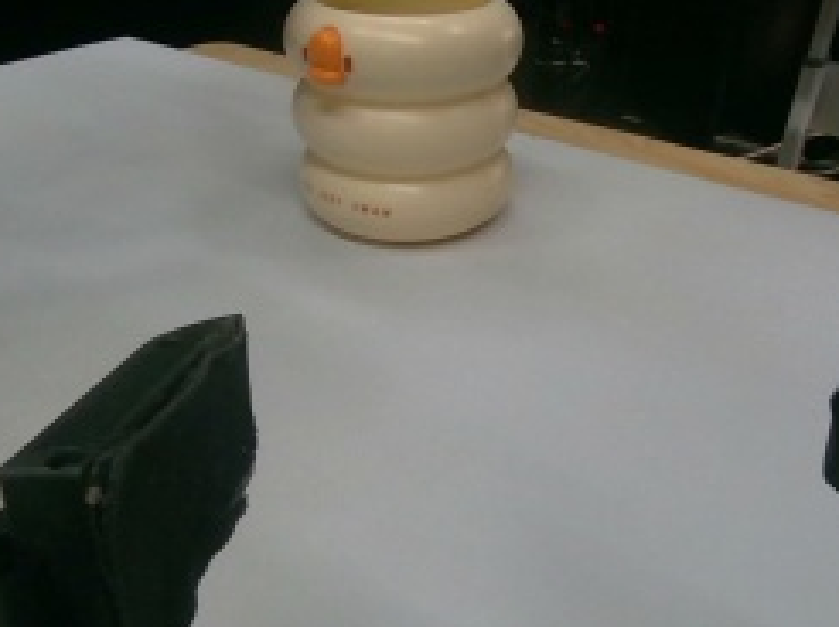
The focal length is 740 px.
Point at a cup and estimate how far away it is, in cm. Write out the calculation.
Pixel: (404, 107)
Edge pixels: (295, 112), (516, 112)
Apparent span = 516 − 295 = 221 px
True span ≈ 9.7 cm
Depth = focal length × true span ÷ apparent span = 740 × 9.7 ÷ 221 = 32.5 cm
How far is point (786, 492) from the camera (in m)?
0.220
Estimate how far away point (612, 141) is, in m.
0.509
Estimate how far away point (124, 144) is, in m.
0.431
